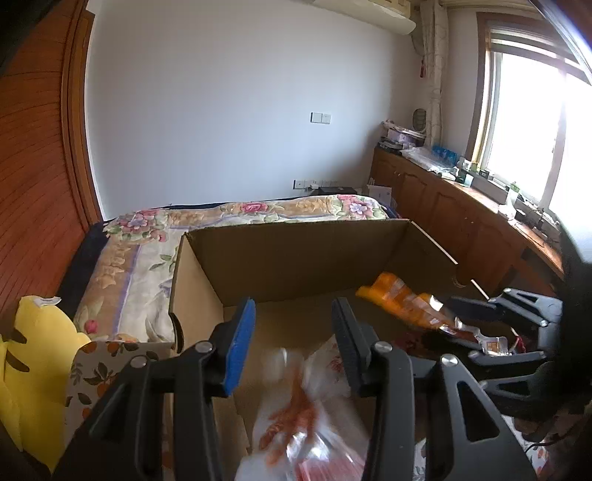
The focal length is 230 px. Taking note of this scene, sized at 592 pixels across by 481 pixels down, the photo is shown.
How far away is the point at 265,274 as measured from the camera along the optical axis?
11.05 inches

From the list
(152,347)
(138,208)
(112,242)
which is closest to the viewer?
(152,347)

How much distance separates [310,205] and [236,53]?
1285mm

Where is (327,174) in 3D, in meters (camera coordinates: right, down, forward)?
(0.298, -0.645, 1.975)

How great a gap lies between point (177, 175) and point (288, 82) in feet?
3.707

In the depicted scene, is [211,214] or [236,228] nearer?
[236,228]

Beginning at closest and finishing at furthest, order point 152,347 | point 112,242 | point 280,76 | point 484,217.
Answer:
point 152,347 < point 112,242 < point 484,217 < point 280,76

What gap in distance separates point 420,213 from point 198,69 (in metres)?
1.961

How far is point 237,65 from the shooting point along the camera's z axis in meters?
1.221

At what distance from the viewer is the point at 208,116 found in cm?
140.0

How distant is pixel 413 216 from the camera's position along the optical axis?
1.596 m

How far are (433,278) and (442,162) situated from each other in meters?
1.642

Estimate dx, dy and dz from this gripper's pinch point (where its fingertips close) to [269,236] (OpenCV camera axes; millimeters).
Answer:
(-28, -45, 120)

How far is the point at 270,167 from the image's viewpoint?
1.797 meters

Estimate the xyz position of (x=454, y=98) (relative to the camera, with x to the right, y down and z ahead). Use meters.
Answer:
(1.343, -1.231, 1.243)

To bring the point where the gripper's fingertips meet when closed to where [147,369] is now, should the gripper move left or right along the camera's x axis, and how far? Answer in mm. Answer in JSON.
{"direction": "left", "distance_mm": 52}

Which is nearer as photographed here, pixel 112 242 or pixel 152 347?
pixel 152 347

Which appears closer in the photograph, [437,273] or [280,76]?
[437,273]

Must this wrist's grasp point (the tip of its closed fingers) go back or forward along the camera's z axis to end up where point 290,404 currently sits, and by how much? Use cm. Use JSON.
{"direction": "forward", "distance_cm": 6.1}

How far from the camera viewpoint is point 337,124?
171.1 centimetres

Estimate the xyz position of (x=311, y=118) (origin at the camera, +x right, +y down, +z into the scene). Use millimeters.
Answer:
(137, -1024, 1631)

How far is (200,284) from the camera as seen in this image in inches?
8.99

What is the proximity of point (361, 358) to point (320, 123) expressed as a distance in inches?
75.49

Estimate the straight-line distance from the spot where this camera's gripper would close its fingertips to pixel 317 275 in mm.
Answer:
179

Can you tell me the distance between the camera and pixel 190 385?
0.055 metres

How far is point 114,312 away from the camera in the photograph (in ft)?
1.491

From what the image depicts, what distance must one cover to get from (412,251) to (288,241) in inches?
7.04
